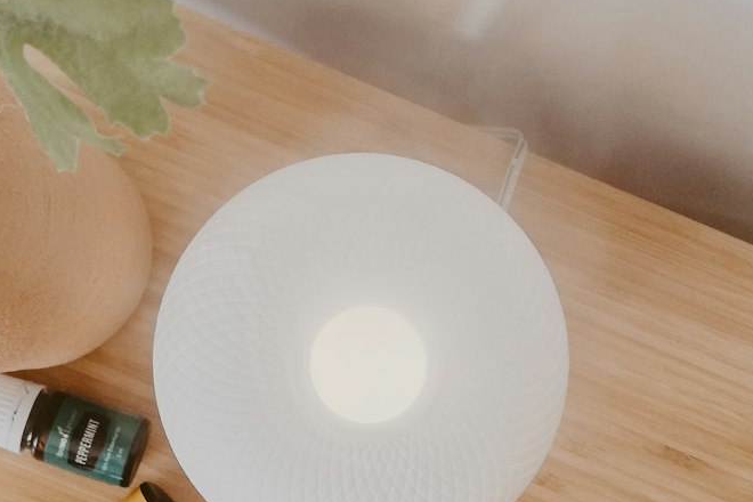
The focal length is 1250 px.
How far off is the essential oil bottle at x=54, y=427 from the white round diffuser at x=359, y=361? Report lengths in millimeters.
147
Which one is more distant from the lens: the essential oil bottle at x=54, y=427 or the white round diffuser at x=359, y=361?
essential oil bottle
